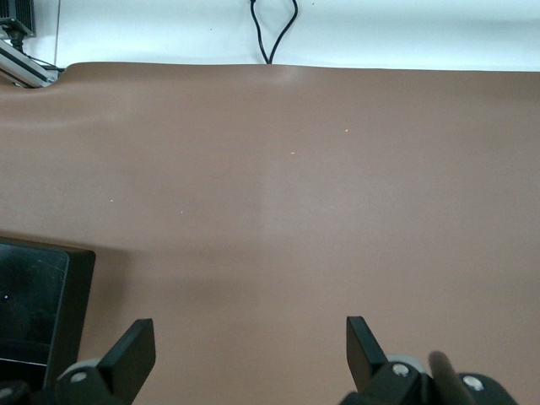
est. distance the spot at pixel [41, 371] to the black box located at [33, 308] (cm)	11.1
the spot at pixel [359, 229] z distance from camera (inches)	24.5
